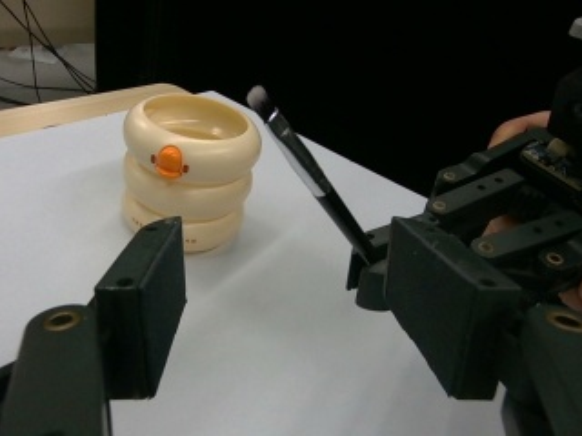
Work out which of the thin brush @ <311, 178> and the ringed cup @ <191, 169> is closer to the camera. Reply in plain English.
The thin brush is the nearer one.
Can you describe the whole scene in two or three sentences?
A cream ringed container with a small duck-like face stands on a white tabletop, with black gripper jaws in the foreground. On the right, another dark mechanical gripper holds a slim black-handled brush at a slant. The background is mostly black, with some thin cables at the upper left.
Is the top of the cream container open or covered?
Open at the top
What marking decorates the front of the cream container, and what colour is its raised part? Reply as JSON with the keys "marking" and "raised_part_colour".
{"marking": "small face with a beak and two dot eyes", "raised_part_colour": "orange"}
What depth does the camera see the spot at <131, 200> at? Reply in plain English.
Somewhere near 29.1 cm.
How far does the spot at <244, 240> lie from the point of view of this shot? Reply in plain English.
Approximately 34.4 cm.
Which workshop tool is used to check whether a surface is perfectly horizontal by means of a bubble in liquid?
A spirit level is used to check whether a surface is horizontal.
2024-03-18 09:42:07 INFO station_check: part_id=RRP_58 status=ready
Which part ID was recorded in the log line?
RRP_58
